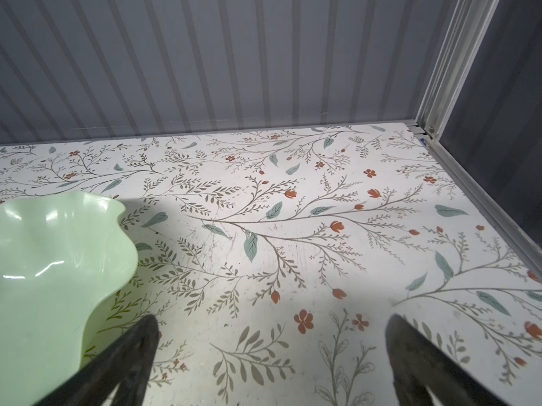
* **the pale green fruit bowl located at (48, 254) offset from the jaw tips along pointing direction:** 0.124 meters
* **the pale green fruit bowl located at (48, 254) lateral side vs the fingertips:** left
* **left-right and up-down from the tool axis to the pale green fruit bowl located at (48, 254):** 0.227 meters left and 0.066 meters down
